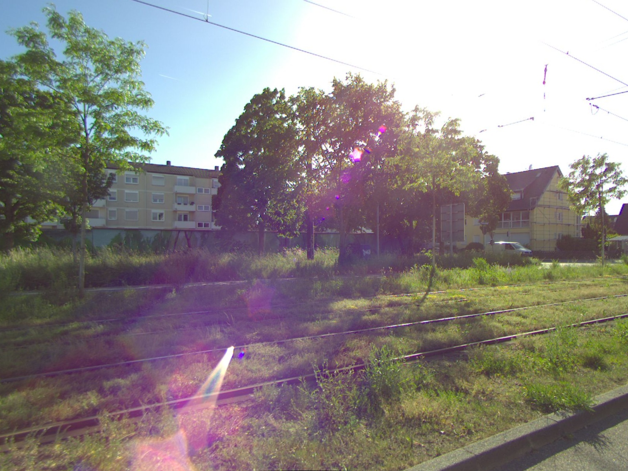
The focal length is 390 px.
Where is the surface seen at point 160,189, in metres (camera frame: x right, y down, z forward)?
(-25.46, -7.30, 63.82)

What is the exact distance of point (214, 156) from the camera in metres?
25.2

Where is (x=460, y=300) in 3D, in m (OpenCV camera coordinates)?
(3.74, 1.59, 9.93)

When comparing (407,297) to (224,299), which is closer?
(224,299)

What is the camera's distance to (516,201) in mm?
52043

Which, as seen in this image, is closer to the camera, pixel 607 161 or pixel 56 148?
pixel 56 148

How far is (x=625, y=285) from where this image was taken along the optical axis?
41.3 feet

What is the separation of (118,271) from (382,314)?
11.8m

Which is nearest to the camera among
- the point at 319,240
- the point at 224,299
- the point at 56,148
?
the point at 56,148

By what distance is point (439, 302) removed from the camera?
358 inches

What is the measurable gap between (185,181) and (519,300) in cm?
6346

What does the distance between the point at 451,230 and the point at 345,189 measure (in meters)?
10.2

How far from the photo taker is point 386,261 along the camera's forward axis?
23.3m

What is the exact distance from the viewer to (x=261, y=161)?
2521 centimetres

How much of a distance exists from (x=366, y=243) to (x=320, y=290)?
1017 inches

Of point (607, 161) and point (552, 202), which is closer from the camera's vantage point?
point (607, 161)

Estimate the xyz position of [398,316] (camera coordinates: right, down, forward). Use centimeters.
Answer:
(165, 152, 755)

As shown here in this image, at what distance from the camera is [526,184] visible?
52922mm

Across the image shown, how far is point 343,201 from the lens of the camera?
21806mm

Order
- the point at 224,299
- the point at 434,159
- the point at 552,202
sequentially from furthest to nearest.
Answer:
the point at 552,202 > the point at 434,159 > the point at 224,299

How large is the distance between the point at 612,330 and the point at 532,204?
4819 cm

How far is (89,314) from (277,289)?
4.71 metres

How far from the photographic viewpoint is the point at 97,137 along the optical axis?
317 inches
